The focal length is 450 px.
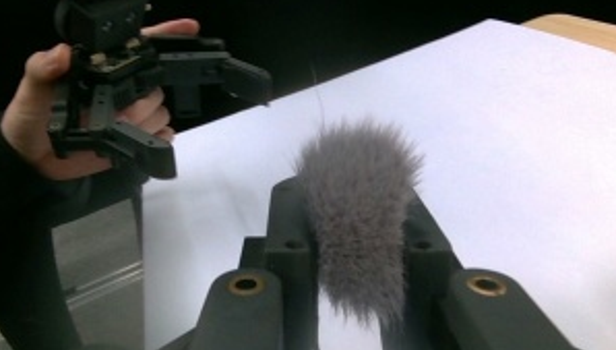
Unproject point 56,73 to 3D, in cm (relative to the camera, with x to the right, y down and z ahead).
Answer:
(-16.1, -6.5, 28.4)

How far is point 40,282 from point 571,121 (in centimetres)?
51.5

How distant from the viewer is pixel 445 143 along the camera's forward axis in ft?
1.321

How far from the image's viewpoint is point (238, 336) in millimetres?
61

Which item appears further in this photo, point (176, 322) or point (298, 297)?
point (176, 322)

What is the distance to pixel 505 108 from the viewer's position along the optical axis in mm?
428

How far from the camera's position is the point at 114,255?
1.543 m

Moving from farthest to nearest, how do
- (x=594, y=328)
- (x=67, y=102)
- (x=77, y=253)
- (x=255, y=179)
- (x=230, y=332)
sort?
1. (x=77, y=253)
2. (x=255, y=179)
3. (x=67, y=102)
4. (x=594, y=328)
5. (x=230, y=332)

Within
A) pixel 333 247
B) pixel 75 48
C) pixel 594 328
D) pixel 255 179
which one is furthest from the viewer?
pixel 255 179

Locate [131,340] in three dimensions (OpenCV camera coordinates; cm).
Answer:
(-48.5, 45.5, 121.0)

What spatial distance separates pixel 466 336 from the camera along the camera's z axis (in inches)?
2.62

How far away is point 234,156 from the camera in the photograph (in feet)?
1.574

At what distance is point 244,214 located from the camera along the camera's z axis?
0.390 m

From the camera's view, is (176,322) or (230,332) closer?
(230,332)

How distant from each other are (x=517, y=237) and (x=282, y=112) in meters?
0.315

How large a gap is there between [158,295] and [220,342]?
298 mm

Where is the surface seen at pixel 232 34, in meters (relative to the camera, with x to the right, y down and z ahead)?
(-0.137, -0.255, 0.817)

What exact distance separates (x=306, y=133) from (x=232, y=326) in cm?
42.0

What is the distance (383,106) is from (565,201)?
22.0 cm

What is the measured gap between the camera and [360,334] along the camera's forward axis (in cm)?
26.4

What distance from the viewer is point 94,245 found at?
1632 millimetres

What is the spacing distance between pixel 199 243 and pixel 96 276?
1299 millimetres

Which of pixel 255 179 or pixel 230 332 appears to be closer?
pixel 230 332
